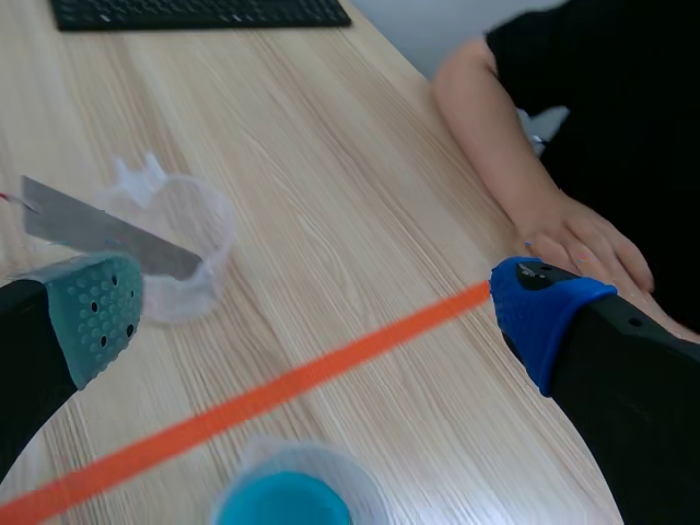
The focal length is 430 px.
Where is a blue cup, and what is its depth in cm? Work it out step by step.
Position in the image: (287, 496)
Edge pixels: (226, 498), (340, 498)
Size in pixels = 340 - 226 = 114 px
Real size ≈ 6.8 cm
Depth = focal length · real size / size in pixels = 430 · 6.8 / 114 = 25.6 cm
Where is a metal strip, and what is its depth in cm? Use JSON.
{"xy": [104, 232], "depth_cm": 27.4}
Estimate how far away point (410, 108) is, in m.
0.595
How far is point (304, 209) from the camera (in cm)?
44.2
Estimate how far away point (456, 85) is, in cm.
56.1
